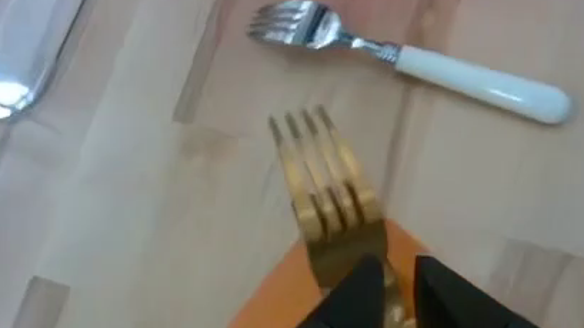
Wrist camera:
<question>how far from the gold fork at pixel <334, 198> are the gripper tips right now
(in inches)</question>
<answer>1.6 inches.</answer>
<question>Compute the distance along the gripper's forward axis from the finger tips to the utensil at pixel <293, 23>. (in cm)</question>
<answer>15.1 centimetres.</answer>
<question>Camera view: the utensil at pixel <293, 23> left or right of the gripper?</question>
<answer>Left.</answer>
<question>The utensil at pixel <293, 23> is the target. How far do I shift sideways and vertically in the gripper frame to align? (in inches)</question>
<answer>Left 1.7 inches; up 2.2 inches.</answer>
